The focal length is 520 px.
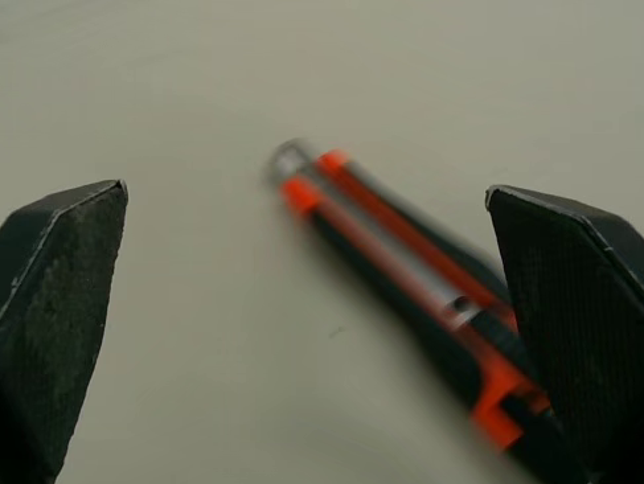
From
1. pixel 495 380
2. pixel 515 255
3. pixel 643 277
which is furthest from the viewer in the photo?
pixel 495 380

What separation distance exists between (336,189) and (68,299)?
164 millimetres

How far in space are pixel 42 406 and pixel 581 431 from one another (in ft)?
0.236

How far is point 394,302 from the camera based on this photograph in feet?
0.610

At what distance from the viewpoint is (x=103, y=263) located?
8.5 centimetres

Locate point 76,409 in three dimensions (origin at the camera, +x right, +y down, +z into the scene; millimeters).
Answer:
(-35, 24, 73)

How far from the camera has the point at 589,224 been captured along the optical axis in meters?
0.072

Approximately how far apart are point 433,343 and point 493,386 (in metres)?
0.024

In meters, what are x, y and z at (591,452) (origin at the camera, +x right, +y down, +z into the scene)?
(0.036, 0.028, 0.072)

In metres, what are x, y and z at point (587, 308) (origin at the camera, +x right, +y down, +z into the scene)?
(0.036, 0.009, 0.071)

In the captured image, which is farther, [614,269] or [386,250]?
[386,250]

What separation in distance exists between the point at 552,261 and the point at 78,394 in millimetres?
73

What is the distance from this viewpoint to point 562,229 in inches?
3.01

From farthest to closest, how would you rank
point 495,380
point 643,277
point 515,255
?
point 495,380, point 515,255, point 643,277

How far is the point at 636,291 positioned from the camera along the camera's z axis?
0.209 ft

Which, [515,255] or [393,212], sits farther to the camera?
[393,212]

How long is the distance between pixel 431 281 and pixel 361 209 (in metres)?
0.046

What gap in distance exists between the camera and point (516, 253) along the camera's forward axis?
9.2cm

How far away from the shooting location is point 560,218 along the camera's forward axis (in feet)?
0.253

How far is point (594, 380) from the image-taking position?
71mm

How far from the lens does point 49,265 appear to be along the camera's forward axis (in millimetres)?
64

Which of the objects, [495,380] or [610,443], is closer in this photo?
[610,443]
